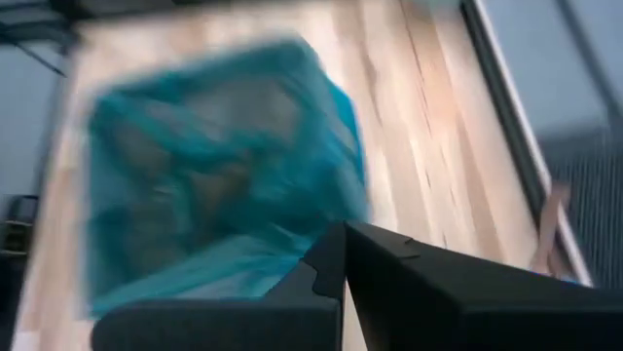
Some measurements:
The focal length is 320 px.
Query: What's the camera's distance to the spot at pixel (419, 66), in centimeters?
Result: 52.6cm.
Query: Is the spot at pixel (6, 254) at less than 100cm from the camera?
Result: Yes.
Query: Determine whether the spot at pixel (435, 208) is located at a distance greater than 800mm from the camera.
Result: No.
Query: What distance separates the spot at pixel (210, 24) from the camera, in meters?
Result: 0.587m.
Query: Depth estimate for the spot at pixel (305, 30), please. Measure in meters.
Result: 0.568m.
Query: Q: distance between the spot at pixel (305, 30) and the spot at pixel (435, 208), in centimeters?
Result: 38.1cm.
